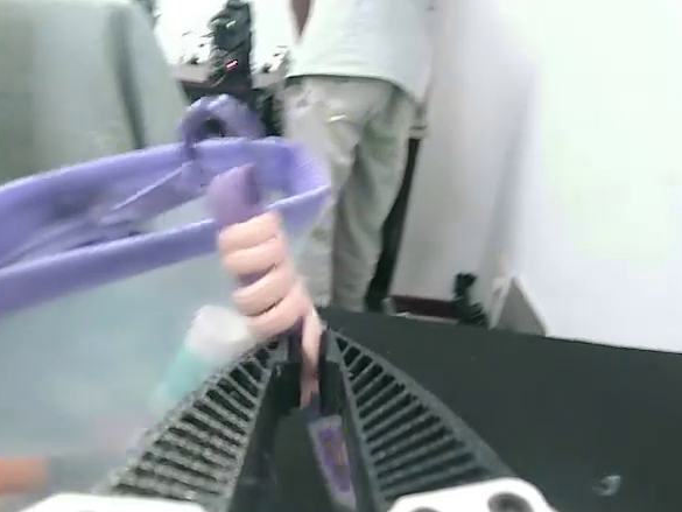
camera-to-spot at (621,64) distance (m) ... 0.998
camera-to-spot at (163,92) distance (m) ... 0.532
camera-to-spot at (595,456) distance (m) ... 0.332
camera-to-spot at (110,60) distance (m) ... 0.512
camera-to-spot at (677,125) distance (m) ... 0.814
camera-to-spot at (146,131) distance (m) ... 0.534
